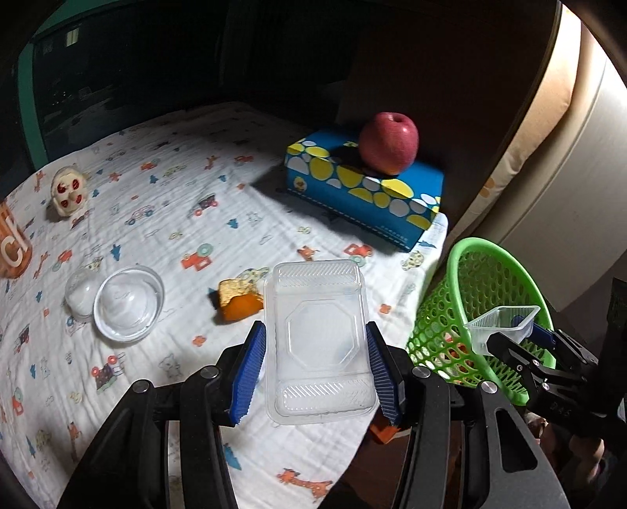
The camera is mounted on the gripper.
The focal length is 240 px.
Q1. If I'm looking through this camera, how far away is point column 166, row 183?
A1. It's 34.3 centimetres away.

Q2. Not the pixel distance, the real one: how far is point column 226, row 337 from point column 259, row 250?
A2. I get 11.8 centimetres.

Q3. What's the camera depth reading for point column 226, row 337?
A3. Around 22.2 centimetres.

Q4. How far is point column 409, row 146 away from point column 166, row 183?
A4. Looks like 38.2 centimetres.

Q5. Estimate the distance that separates point column 317, row 156 and point column 395, row 132.
A5. Just about 10.9 centimetres.

Q6. Which is nearer in depth, point column 395, row 132 or point column 317, row 156?
A6. Point column 395, row 132.

